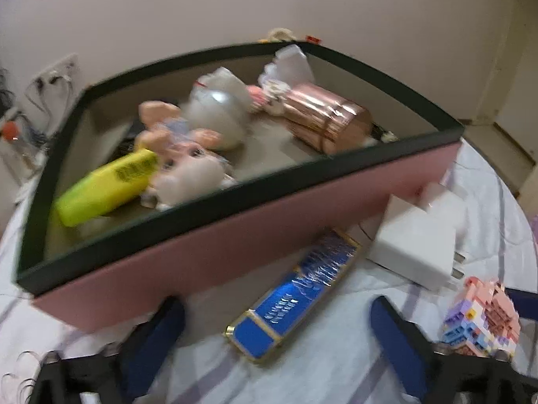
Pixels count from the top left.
<question>The rose-gold cylinder located at (x=329, y=122) stays put while the blue foil packet located at (x=263, y=325) is moved to it. Is that move closer to the camera or farther from the camera?</question>
<answer>Farther</answer>
<question>In the picture, would the rose-gold cylinder located at (x=329, y=122) be moved right or left to get to the yellow highlighter located at (x=112, y=184)?</question>
<answer>Left</answer>
<question>For grasp planning: is the width of the blue foil packet located at (x=263, y=325) less than 4 centimeters? (Y/N)</question>
<answer>Y</answer>
<question>Say whether the yellow highlighter located at (x=112, y=184) appears up or down from the rose-gold cylinder located at (x=329, y=122) in the image.</question>
<answer>Down</answer>
<question>Seen from the wrist camera, is moving the blue foil packet located at (x=263, y=325) toward the yellow highlighter located at (x=112, y=184) a move to the right or to the left?</question>
<answer>Left</answer>
<question>On screen, must the blue foil packet located at (x=263, y=325) move down or up to reach the yellow highlighter located at (x=112, y=184)?</question>
<answer>Up</answer>
